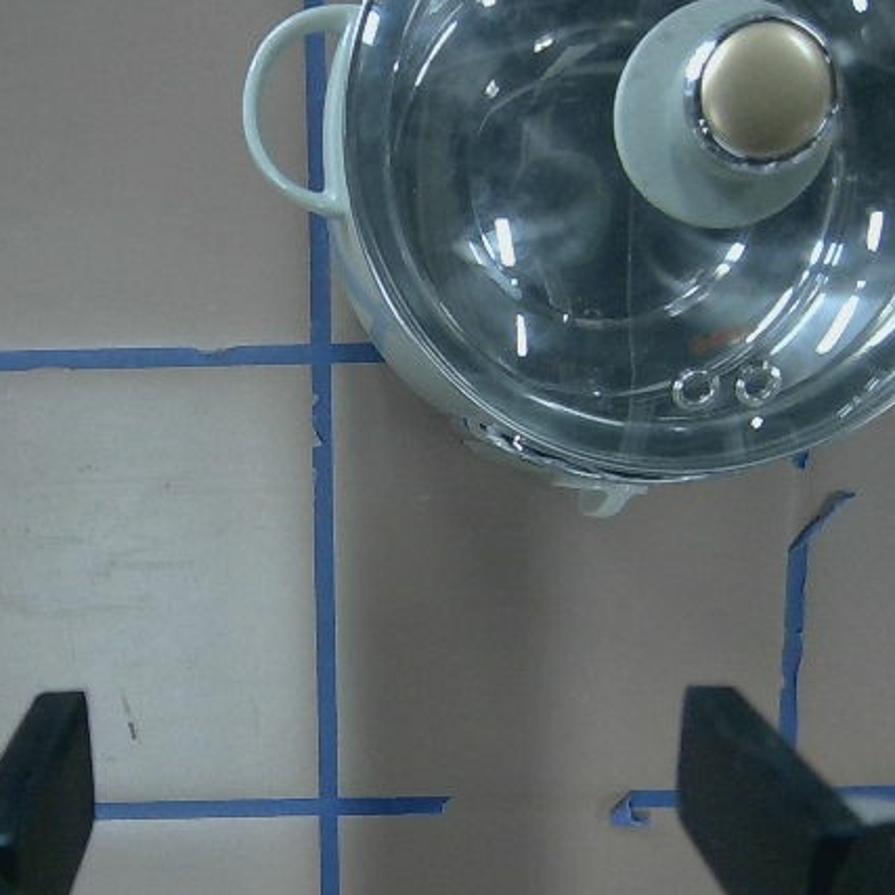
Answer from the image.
Should the end effector go left or right so it's aligned with the beige knob?
right
Distance and direction, both horizontal and vertical, from the gripper's aim to the lid in inches? Just the number. Count right and up as positive.
+4.3, +2.5
How far to go forward till I'm level with the lid in inches? Just the number.
10.5
The beige knob: still ahead of the fingertips after they advance 3 inches in the direction they face? (yes/no)
Yes
tell me up or down in the wrist image to point at the beige knob
up
